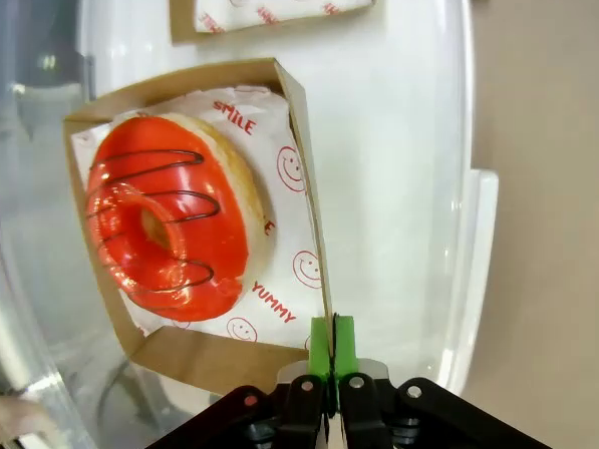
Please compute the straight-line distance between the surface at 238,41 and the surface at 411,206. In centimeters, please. 15.5
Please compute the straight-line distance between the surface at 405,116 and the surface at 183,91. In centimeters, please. 12.5
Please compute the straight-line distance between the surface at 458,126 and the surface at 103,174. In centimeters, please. 17.8
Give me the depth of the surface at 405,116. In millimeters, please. 197
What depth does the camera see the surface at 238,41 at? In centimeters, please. 22.0
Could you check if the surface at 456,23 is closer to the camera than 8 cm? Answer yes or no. No
